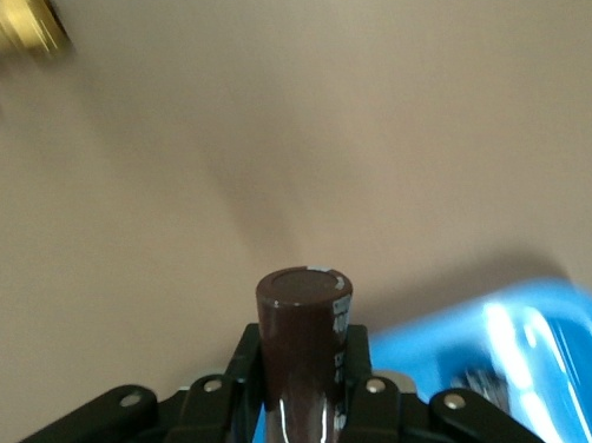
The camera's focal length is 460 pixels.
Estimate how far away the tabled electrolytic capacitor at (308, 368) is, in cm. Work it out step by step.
Actual span ~ 2.3 cm
Edges: (264, 370), (342, 367)
Span in the image = sqrt((342 - 264)**2 + (370 - 367)**2) = 78 px
Distance from the camera = focal length * actual span / span in the image = 460 * 2.3 / 78 = 13.6 cm
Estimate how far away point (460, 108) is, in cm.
25.9
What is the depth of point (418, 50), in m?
0.26
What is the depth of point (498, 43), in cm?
25.4
